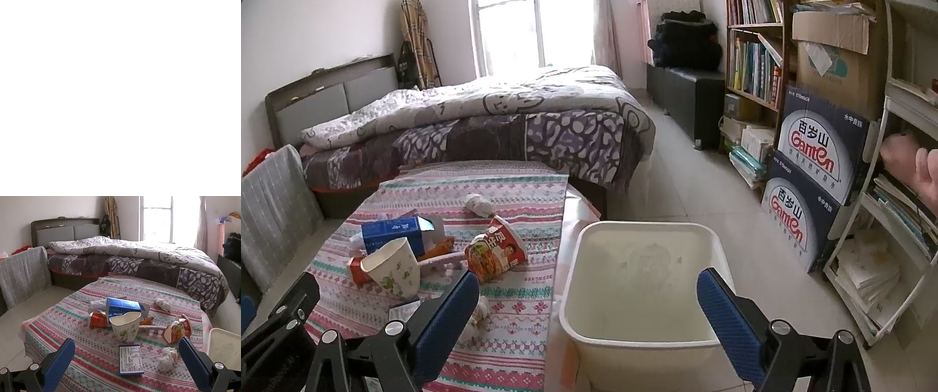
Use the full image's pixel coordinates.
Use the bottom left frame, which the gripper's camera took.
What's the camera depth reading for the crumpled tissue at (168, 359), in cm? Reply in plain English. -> Estimated at 25.4 centimeters.
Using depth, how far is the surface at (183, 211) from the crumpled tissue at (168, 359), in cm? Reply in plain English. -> Somewhere around 287.3 centimeters.
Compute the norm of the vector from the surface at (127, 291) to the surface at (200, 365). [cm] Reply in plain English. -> About 56.9 centimeters, straight-line.
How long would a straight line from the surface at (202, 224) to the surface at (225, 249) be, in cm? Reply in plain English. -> It comes to 82.7 centimeters.
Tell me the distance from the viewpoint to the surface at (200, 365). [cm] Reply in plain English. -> The camera is 6.3 centimeters from the surface at (200, 365).
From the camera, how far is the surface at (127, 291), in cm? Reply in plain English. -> Roughly 62.8 centimeters.
